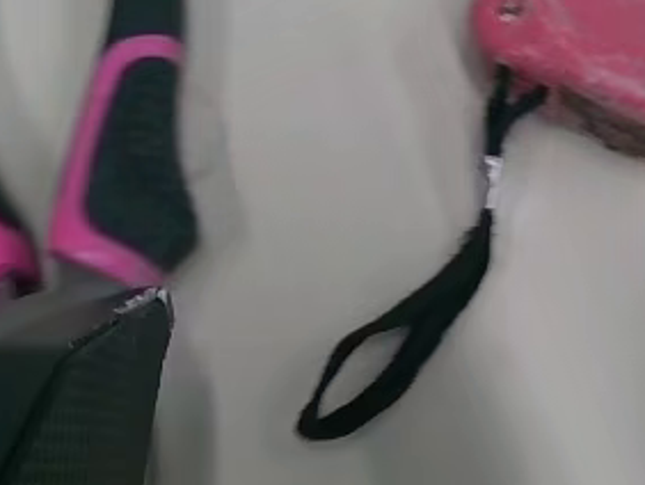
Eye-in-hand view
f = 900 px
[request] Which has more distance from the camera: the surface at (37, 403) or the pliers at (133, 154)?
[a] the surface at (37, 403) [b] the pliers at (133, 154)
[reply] b
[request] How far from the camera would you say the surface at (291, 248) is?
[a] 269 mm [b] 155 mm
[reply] b
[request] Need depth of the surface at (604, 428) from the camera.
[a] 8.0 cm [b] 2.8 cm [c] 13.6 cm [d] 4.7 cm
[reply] c
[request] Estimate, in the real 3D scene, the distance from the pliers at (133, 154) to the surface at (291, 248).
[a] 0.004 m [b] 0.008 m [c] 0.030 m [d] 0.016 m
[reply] c
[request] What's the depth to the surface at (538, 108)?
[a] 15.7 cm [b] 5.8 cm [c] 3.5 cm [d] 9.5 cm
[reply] a
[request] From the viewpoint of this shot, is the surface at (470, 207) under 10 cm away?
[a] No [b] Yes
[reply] a
